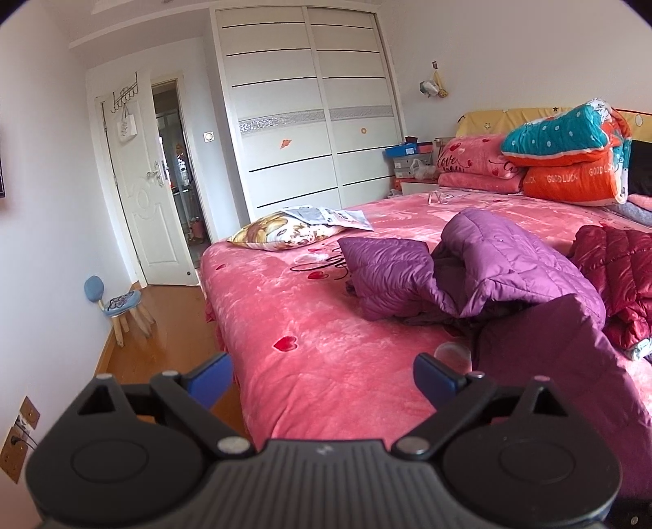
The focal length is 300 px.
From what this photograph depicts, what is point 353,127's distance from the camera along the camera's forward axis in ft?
7.852

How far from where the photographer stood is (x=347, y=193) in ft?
8.396

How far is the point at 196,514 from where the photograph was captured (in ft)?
0.137

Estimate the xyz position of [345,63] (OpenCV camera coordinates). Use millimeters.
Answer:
(195, -1940, 2155)

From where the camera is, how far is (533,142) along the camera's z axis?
102.0 centimetres

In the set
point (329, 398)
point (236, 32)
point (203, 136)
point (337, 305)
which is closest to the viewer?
point (329, 398)

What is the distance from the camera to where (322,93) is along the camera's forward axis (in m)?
2.179

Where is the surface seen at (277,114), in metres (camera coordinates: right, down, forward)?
(-0.355, -1.335, 2.096)

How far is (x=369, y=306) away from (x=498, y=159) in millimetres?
1327

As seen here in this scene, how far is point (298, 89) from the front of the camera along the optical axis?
6.853 ft

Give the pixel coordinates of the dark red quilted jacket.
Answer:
(620, 277)

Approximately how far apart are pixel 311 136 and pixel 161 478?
2551 millimetres

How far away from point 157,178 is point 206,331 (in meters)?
1.215

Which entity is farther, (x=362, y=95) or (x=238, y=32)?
(x=362, y=95)

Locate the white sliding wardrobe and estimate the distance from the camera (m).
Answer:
[310,118], 2.212 m

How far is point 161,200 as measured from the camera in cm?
197.3

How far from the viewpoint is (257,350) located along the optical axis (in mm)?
489

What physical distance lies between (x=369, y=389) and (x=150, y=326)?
5.724 ft

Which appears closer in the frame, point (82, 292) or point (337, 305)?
point (337, 305)
